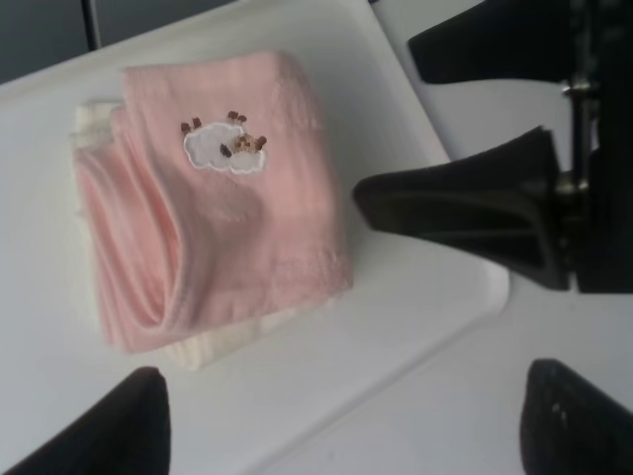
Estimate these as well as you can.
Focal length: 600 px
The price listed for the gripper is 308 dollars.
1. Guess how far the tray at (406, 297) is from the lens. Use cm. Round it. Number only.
40
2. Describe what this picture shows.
A folded pink cloth with an embroidered animal design lies on top of a cream cloth on a white surface, with black gripper fingers reaching in from the right.
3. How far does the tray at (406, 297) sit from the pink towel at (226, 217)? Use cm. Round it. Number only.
16
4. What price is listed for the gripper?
The listed price for the gripper is 308 dollars.
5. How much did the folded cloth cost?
I can't tell from the photo how much the cloth cost.
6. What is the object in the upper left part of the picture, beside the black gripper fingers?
It is a folded pink cloth with a small sheep-like design on it.
